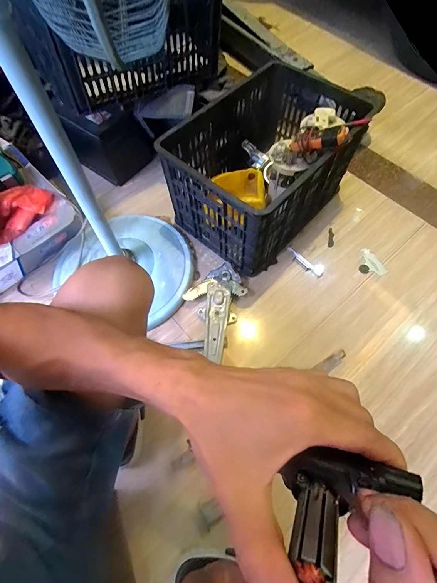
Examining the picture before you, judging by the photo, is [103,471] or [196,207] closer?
[103,471]

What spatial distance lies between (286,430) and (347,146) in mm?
796

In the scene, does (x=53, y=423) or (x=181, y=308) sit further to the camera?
(x=181, y=308)

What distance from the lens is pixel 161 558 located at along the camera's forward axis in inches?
22.09

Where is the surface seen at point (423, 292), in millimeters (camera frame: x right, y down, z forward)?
(558, 2, 795)

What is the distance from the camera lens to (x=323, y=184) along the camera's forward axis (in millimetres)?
797

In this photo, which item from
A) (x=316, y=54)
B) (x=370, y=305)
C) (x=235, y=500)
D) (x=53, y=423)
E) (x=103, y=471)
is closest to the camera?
(x=235, y=500)

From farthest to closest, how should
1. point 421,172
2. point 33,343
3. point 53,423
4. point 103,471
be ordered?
point 421,172 → point 103,471 → point 53,423 → point 33,343

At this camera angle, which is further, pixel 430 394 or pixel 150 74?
pixel 150 74

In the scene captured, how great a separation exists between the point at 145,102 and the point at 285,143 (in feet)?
1.359

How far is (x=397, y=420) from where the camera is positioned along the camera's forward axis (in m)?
0.661

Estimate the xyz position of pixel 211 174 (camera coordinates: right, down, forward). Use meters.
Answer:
(-0.023, -0.369, 0.927)

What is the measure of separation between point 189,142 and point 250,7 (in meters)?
1.257

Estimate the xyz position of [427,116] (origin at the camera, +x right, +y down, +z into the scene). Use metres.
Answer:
(0.793, -0.663, 1.109)

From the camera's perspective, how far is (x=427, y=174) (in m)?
0.983

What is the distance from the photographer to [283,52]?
3.669 ft

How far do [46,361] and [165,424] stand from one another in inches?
19.81

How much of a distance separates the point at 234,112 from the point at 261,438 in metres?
0.879

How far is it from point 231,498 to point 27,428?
0.264 meters

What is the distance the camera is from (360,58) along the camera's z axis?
1271mm

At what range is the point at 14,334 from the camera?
24.1 cm

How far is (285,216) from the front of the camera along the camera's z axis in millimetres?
727

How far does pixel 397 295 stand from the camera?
31.24 inches
